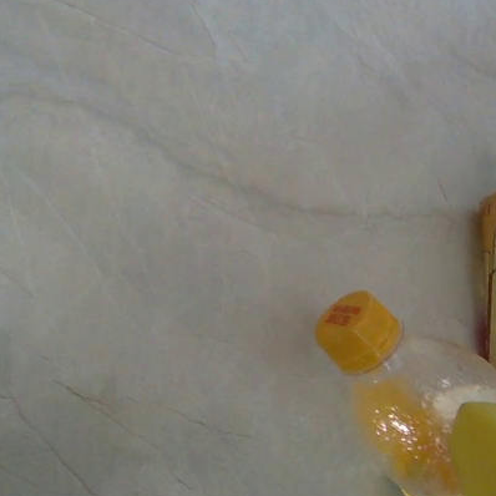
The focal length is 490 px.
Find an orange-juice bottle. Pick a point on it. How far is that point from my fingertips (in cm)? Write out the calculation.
Where the fingertips would meet: at (205, 431), depth ≈ 9.3 cm
Orange-juice bottle: at (411, 384), depth ≈ 19.2 cm
Forward = object depth - fingertip depth = 19.2 - 9.3 = 9.9 cm
Right of the fingertips ≈ 8.2 cm
Down from the fingertips ≈ 2.0 cm
Total distance = √(forward² + right² + down²) = √(9.9² + 8.2² + 2.0²) = 13.0 cm
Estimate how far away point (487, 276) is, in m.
0.27
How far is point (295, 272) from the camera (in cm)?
23.1
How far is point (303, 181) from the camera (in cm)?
24.5
